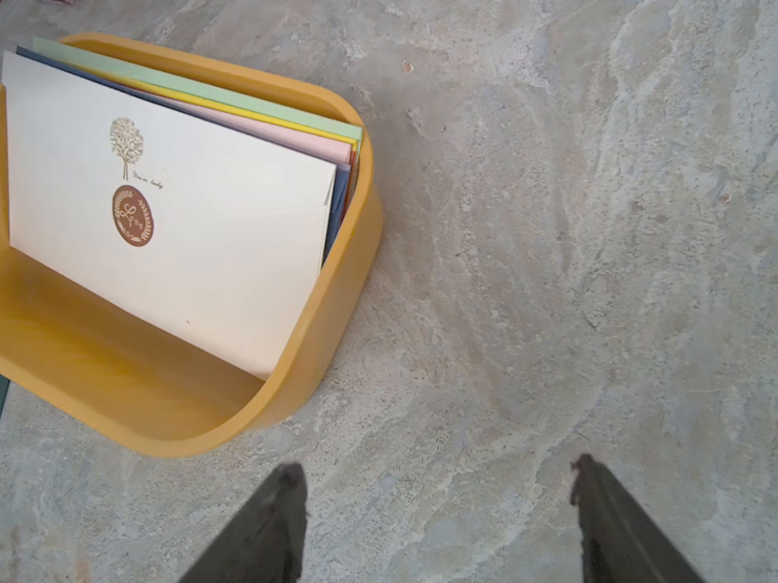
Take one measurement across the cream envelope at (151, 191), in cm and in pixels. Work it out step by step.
True span ~ 10.9 cm
Edges: (113, 303), (179, 112)
Span in the image = sqrt((179 - 113)**2 + (303 - 112)**2) = 202 px
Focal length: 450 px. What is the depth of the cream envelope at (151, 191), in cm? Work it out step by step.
Depth = focal length * true span / span in the image = 450 * 10.9 / 202 = 24.3 cm
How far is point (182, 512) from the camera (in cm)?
22.3
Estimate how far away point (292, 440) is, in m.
0.226
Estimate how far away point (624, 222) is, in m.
0.240
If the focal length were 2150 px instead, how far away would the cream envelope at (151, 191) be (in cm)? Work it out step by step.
Depth = focal length * true span / span in the image = 2150 * 10.9 / 202 = 116.0 cm
